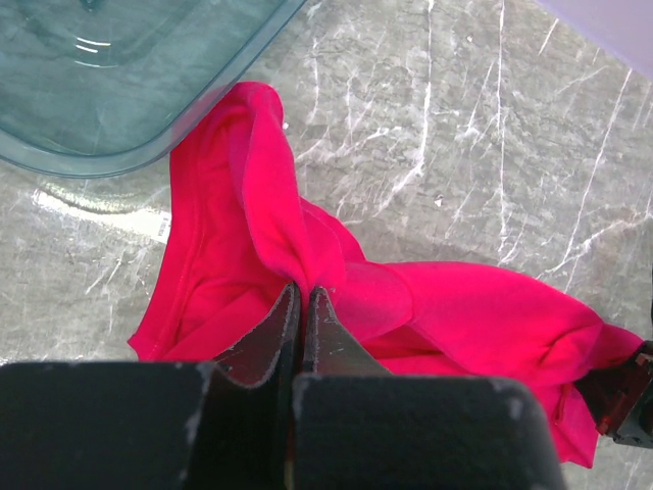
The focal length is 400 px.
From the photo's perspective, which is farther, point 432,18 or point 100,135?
point 432,18

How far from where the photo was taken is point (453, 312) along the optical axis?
0.322m

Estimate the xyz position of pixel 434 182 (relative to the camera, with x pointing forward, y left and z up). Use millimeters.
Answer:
(416, -114, 68)

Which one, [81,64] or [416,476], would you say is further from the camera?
[81,64]

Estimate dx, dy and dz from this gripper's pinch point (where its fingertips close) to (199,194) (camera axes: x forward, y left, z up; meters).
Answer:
(0.165, 0.093, 0.060)

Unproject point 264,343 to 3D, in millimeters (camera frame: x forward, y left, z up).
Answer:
(91, 14, -22)

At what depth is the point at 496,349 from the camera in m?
0.362

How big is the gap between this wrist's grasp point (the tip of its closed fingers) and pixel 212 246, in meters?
0.186

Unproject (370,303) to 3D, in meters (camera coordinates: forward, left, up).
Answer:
(0.254, -0.029, -0.036)

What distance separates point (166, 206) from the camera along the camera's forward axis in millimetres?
317

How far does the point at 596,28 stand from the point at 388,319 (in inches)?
20.21

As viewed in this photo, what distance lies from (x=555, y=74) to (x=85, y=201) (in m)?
0.540

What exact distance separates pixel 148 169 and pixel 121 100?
0.056 metres

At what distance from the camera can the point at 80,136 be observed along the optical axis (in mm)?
296

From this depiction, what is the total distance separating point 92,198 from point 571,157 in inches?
20.91

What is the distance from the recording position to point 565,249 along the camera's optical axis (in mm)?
486

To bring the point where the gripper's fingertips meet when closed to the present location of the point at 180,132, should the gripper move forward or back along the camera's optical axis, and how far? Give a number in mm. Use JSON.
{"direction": "forward", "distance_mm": 129}

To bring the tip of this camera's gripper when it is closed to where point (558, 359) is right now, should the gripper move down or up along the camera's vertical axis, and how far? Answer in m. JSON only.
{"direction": "down", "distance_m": 0.090}

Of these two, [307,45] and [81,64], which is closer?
[81,64]

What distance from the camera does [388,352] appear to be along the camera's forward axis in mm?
350

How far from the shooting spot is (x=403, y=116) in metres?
0.406

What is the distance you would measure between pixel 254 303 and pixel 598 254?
45.2 cm

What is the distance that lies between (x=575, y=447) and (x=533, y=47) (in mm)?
473

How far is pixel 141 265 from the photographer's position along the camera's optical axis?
30.8cm

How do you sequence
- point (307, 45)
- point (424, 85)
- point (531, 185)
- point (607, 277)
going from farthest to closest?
1. point (607, 277)
2. point (531, 185)
3. point (424, 85)
4. point (307, 45)

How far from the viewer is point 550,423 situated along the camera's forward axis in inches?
17.43

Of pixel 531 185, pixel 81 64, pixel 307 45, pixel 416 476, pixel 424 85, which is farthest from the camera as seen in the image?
pixel 531 185
